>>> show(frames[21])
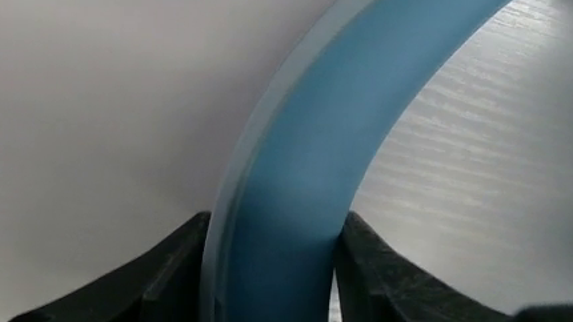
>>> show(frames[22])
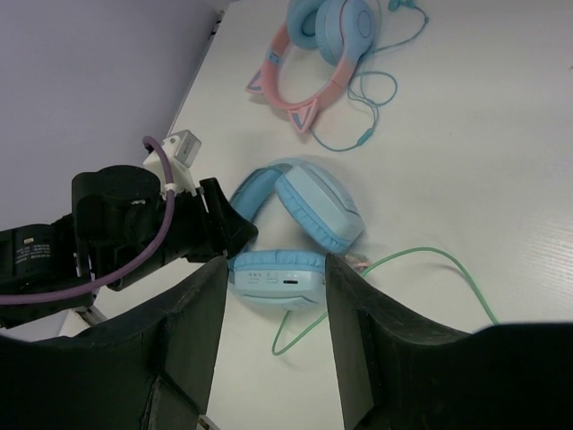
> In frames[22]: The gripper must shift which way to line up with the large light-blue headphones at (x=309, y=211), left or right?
Right
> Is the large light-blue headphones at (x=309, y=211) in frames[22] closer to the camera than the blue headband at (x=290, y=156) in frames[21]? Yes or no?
No
